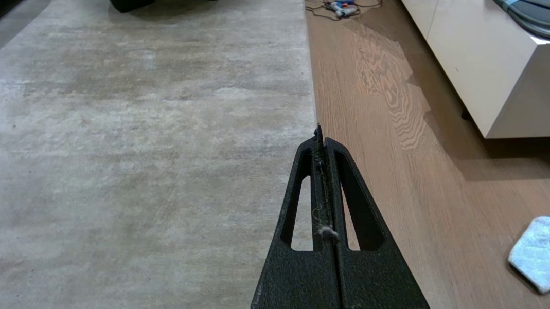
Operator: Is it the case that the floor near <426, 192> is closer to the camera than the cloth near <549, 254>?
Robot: no
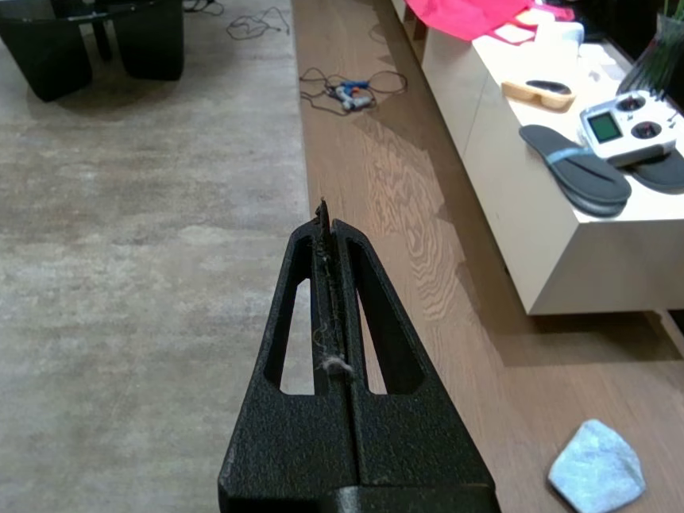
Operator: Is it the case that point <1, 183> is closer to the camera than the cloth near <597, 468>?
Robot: no
